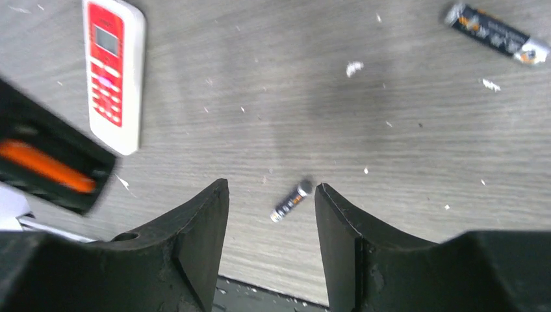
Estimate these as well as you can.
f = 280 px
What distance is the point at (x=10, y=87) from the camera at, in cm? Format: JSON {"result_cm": 11.8}
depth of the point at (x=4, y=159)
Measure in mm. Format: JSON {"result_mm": 117}
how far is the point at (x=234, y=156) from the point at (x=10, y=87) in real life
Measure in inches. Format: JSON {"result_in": 5.4}
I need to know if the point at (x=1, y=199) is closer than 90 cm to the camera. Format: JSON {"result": true}
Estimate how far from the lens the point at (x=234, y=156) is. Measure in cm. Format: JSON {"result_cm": 22.4}
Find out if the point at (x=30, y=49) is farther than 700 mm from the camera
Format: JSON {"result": false}
